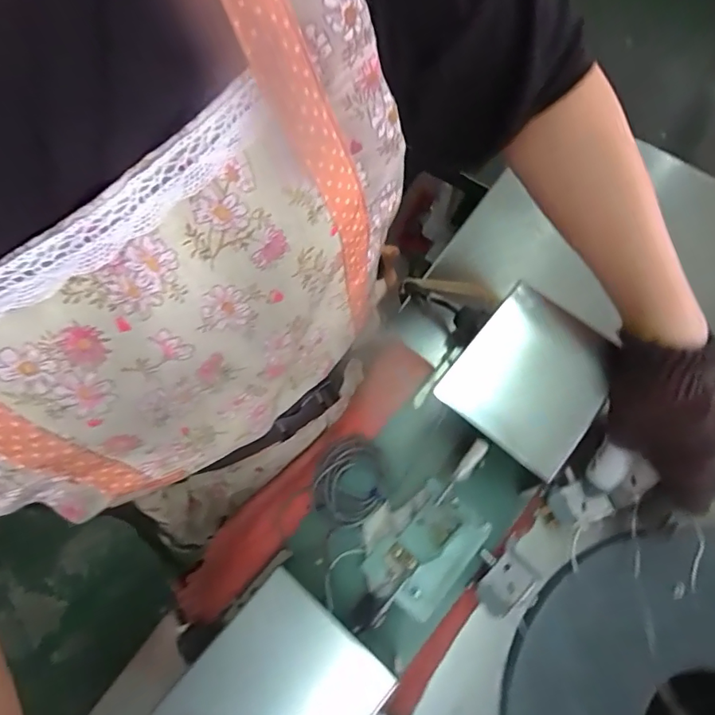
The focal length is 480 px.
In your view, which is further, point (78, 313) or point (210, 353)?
point (210, 353)

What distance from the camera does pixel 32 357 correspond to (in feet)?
0.646

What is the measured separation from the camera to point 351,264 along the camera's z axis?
288 mm

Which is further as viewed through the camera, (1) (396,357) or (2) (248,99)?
(1) (396,357)

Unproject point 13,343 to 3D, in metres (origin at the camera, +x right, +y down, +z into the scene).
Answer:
(-0.134, -0.005, 0.192)

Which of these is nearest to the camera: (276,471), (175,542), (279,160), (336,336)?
(279,160)

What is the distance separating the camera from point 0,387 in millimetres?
195

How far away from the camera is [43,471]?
0.760 ft

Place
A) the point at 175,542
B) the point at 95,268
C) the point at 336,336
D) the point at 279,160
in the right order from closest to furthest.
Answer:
the point at 95,268
the point at 279,160
the point at 336,336
the point at 175,542

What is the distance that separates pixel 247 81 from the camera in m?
0.197

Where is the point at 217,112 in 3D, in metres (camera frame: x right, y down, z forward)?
(-0.055, -0.096, 0.195)

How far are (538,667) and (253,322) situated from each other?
0.365 metres

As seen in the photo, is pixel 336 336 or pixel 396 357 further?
pixel 396 357

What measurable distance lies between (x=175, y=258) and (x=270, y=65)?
87 mm

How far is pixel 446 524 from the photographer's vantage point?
1.246 feet

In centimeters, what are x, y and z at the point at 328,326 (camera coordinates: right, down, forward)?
(-1.9, -2.0, 31.5)

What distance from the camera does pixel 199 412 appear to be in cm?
25.9

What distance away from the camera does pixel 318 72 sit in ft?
0.685

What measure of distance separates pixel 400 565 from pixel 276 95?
321 millimetres

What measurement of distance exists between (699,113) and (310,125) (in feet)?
2.851

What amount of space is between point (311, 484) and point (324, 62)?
1.060 feet

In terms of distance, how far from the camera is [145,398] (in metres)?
0.229
